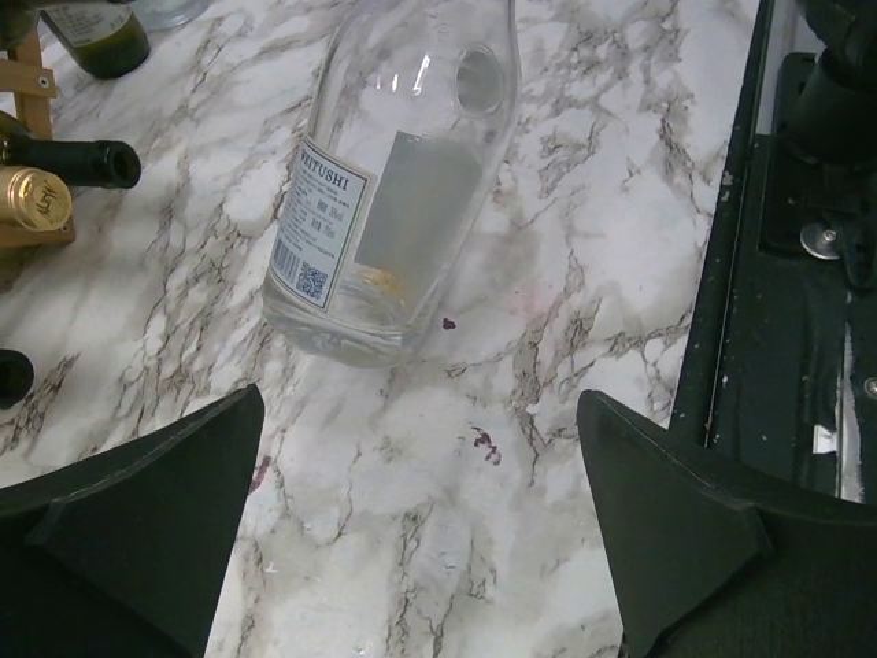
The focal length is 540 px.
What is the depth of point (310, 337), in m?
0.253
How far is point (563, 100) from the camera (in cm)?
43.4
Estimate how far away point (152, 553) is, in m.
0.094
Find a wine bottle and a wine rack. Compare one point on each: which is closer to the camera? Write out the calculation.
Wine bottle: at (34, 198), depth ≈ 24.6 cm
Wine rack: at (25, 76), depth ≈ 37.8 cm
Comparison: 24.6 < 37.8
Answer: wine bottle
